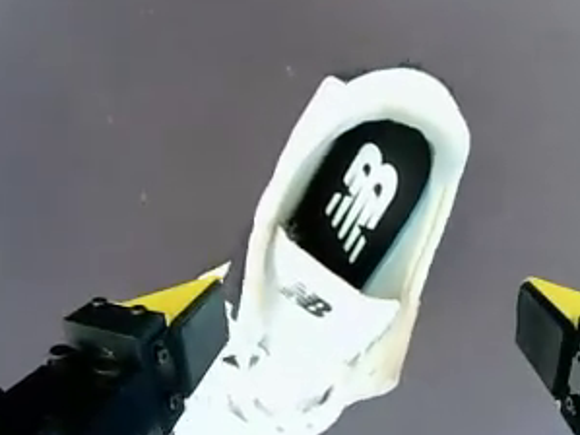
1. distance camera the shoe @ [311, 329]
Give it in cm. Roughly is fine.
17 cm or so.
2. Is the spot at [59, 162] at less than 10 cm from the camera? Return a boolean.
False
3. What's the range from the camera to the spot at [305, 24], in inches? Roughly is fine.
I'd say 9 in.
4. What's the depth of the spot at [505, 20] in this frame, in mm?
Maybe 227 mm.
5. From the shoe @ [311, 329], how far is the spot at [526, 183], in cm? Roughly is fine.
About 18 cm, straight-line.
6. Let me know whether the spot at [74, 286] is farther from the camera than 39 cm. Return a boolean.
False
